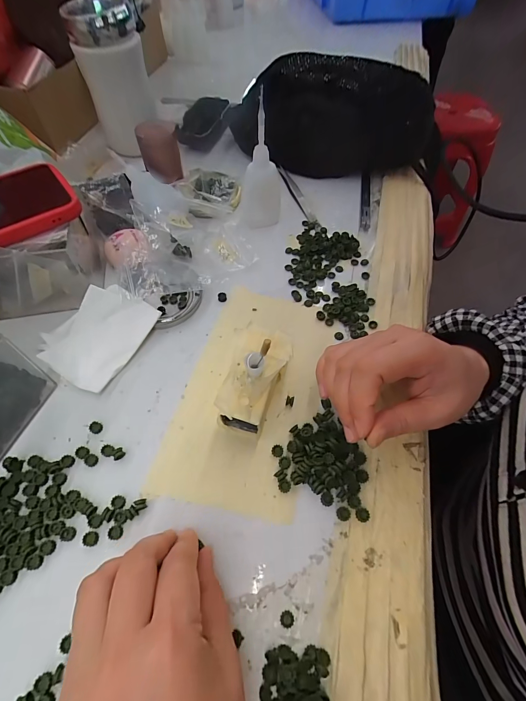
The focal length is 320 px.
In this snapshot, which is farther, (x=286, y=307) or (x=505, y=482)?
(x=286, y=307)

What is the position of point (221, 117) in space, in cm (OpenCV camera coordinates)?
(-6.0, -33.7, 47.0)

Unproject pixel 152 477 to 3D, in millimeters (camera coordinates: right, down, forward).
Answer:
(-80, 92, 236)

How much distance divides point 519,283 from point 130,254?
182.3cm

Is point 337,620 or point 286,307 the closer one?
point 337,620

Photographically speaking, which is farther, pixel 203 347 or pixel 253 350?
pixel 203 347

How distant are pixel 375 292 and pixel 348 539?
0.22m

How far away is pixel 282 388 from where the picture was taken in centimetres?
27.4

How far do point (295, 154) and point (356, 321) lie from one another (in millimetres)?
238

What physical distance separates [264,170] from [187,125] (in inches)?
8.73

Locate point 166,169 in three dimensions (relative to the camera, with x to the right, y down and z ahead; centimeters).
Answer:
(-11.9, -22.5, 40.3)

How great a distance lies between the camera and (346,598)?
0.20 metres

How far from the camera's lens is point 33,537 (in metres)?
0.21

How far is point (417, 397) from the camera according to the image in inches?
8.54

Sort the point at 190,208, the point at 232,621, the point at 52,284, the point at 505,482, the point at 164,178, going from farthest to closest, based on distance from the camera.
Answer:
the point at 164,178 → the point at 190,208 → the point at 52,284 → the point at 505,482 → the point at 232,621

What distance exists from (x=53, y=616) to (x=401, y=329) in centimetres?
28.1

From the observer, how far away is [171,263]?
333 millimetres

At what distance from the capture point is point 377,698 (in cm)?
17.4

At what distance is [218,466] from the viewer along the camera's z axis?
24.0cm

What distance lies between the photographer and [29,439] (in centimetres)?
24.8

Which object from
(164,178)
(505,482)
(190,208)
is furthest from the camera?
(164,178)

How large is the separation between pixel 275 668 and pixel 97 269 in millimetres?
348

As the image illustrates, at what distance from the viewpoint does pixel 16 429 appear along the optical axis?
0.822 ft
